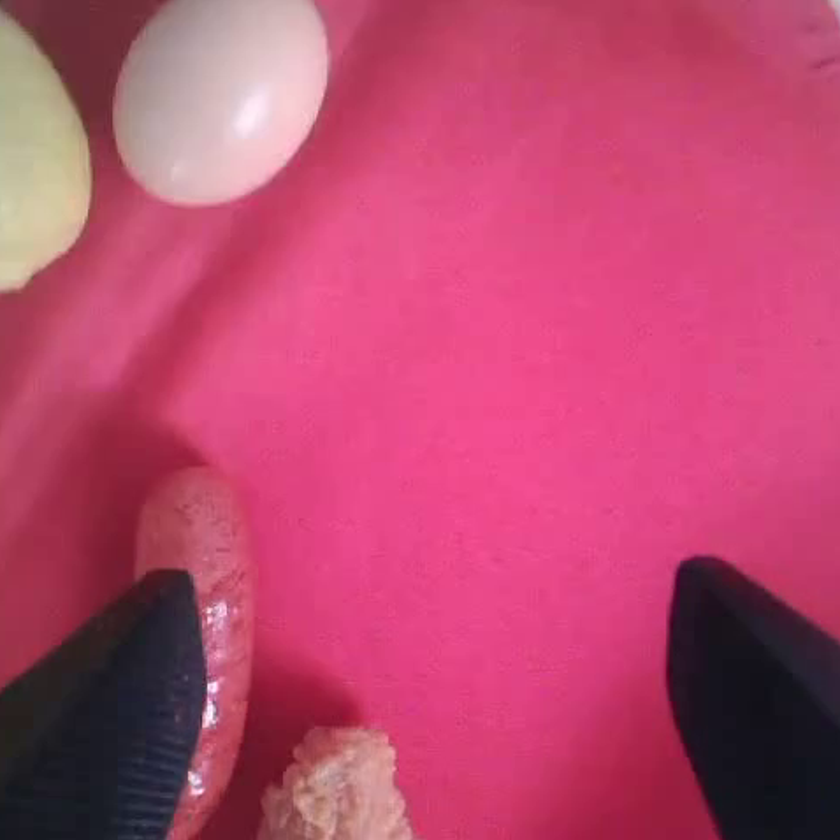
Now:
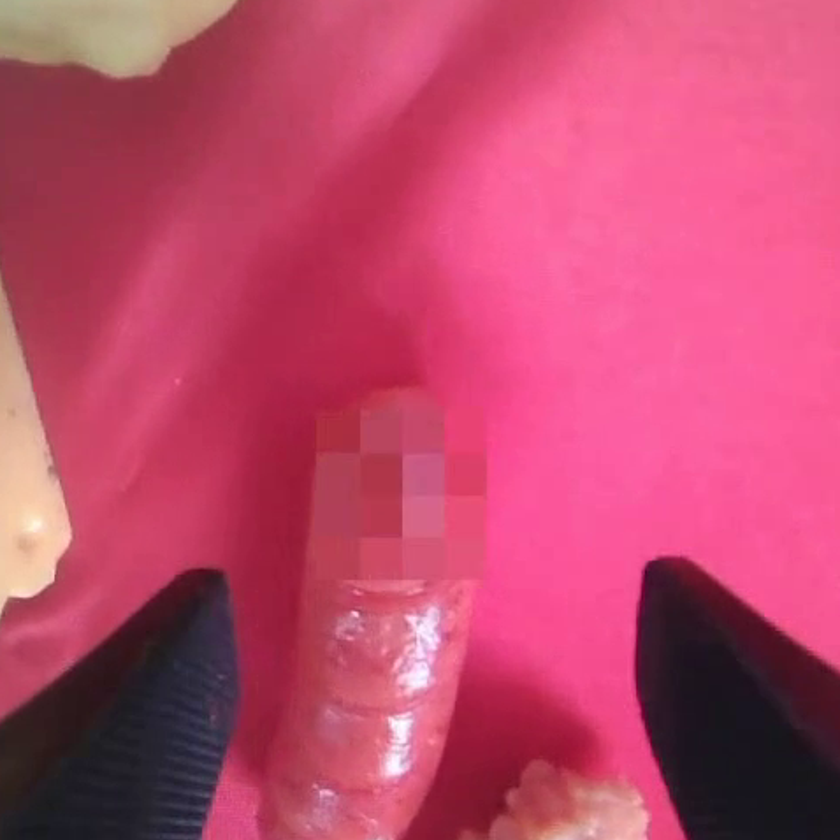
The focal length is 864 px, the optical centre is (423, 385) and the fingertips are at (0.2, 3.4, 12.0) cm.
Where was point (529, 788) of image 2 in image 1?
[309, 741]
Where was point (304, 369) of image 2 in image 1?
[125, 474]
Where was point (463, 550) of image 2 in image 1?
[244, 567]
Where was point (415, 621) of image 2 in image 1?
[210, 612]
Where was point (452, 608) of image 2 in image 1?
[236, 605]
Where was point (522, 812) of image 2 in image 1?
[304, 757]
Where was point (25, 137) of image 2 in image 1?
out of view
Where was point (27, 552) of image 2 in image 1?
out of view
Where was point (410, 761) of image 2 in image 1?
[218, 720]
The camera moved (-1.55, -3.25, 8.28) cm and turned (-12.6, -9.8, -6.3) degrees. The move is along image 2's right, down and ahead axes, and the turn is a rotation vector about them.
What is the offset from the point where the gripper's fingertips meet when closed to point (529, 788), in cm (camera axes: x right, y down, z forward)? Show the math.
Same point in image 1: (309, 741)
Lens distortion: small
Corrected for the turn = (309, 741) rotated by (12.6, 9.8, 6.3) degrees = (435, 526)
Disparity in y = 526 - 788 = -262 px
Pixels from centre = 526 - 385 = 141 px
Depth = (focal length × move down - pixels from centre × move ahead) / disparity = (864 × (-3.25) - 141 × 8.28) / (-262) = (-2808 - 1167.48) / (-262) = -3975.48 / (-262) = 15.2 cm
Right of the camera = (x - centre x) × depth / focal length = (529 - 423) × 15.2 / 864 = 1.9 cm
Down from the camera = (y - centre y) × depth / focal length = (788 - 385) × 15.2 / 864 = 7.1 cm
Offset = (right, down, depth) - fingertips = (1.9, 7.1, 15.2) - (0.2, 3.4, 12.0) = (1.7, 3.7, 3.2) cm
Between the fingers? no
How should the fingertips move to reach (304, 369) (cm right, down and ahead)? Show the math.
Same point in image 1: (125, 474)
Lens distortion: small
Corrected for the turn = (125, 474) rotated by (12.6, 9.8, 6.3) degrees = (284, 259)
Disparity in y = 259 - 369 = -110 px
Pixels from centre = 259 - 385 = -126 px
Depth = (focal length × move down - pixels from centre × move ahead) / disparity = (864 × (-3.25) - (-126) × 8.28) / (-110) = (-2808 - (-1043.28)) / (-110) = -1764.72 / (-110) = 16.0 cm
Right of the camera = (x - centre x) × depth / focal length = (304 - 423) × 16.0 / 864 = -2.2 cm
Down from the camera = (y - centre y) × depth / focal length = (369 - 385) × 16.0 / 864 = -0.3 cm
Offset = (right, down, depth) - fingertips = (-2.2, -0.3, 16.0) - (0.2, 3.4, 12.0) = (-2.4, -3.7, 4.0) cm
Between the fingers? no
